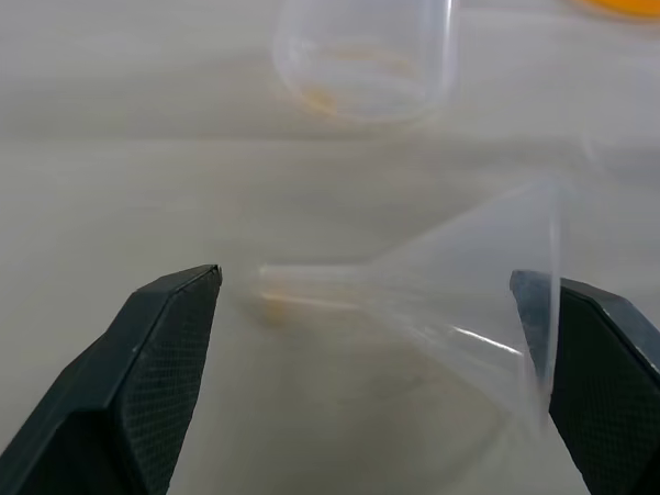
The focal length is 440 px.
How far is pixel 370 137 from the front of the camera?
5.87 inches

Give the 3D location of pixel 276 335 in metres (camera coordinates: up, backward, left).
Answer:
(-0.022, -0.107, 0.013)

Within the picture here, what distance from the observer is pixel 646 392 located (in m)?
0.06

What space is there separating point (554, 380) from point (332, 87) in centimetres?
12.2

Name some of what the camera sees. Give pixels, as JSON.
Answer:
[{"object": "clear funnel", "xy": [458, 308]}]

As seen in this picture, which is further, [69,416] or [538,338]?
[538,338]

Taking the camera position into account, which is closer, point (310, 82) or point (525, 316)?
point (525, 316)

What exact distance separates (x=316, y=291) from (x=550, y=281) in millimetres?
55

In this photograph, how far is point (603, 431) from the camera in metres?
0.07

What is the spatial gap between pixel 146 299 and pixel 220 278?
2.9cm

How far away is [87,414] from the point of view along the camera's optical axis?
0.06 m

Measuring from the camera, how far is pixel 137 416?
0.199 feet

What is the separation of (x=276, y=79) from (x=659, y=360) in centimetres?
14.1

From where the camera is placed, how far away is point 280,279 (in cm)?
11.2

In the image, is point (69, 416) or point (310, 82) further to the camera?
point (310, 82)

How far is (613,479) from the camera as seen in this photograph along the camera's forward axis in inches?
2.57

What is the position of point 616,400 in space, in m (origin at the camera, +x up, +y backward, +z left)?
(-0.024, -0.066, -0.045)

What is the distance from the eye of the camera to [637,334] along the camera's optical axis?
0.07 metres
